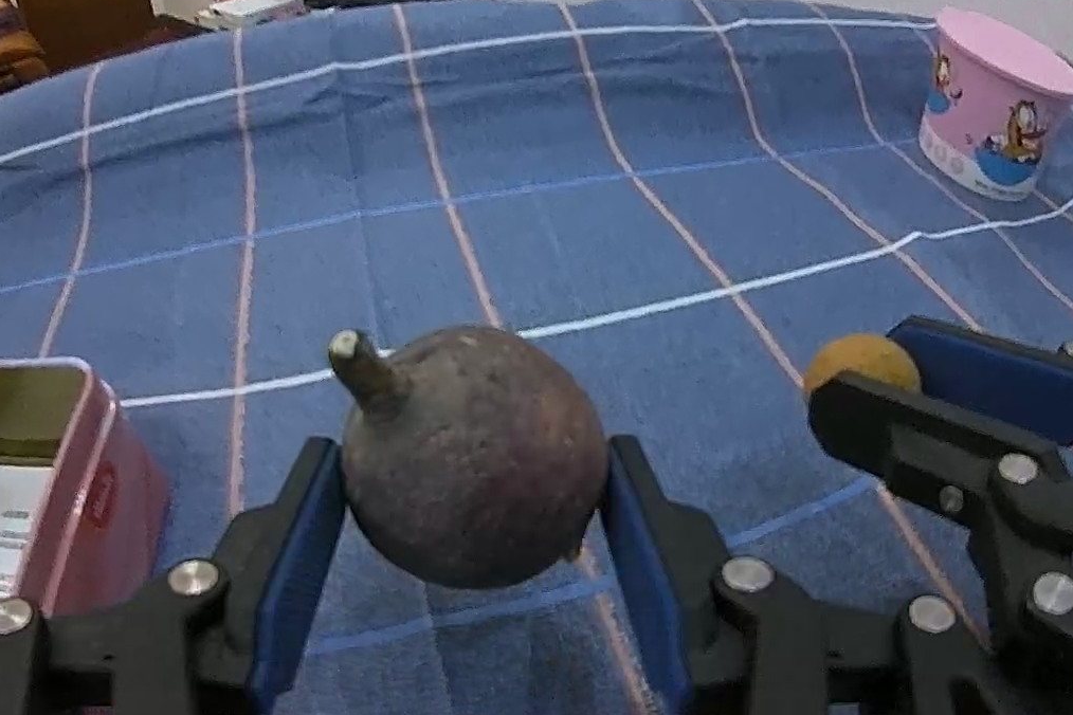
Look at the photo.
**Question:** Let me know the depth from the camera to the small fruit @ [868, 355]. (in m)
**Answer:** roughly 0.117 metres

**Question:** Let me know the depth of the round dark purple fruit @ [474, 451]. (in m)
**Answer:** roughly 0.095 metres

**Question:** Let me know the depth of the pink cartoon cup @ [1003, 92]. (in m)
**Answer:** roughly 0.243 metres

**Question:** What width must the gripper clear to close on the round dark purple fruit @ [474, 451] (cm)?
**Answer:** roughly 4.4 centimetres

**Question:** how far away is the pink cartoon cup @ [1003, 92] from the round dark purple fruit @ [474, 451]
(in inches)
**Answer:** roughly 13.4 inches

